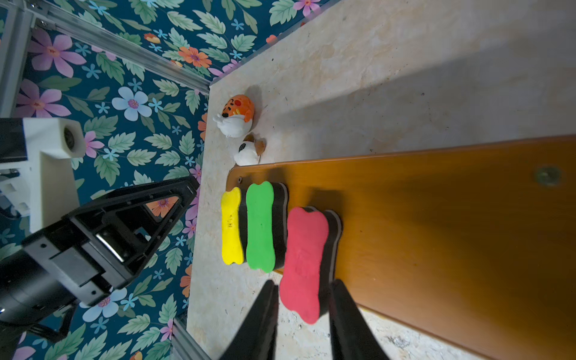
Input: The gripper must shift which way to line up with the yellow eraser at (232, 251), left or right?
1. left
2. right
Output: 1.
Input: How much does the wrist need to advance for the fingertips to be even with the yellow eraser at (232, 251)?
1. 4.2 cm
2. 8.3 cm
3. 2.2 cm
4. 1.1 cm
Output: 2.
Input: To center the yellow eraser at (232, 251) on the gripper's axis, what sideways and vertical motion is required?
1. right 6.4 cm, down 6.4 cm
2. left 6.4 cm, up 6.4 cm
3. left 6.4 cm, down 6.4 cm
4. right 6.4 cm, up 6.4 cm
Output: 3.
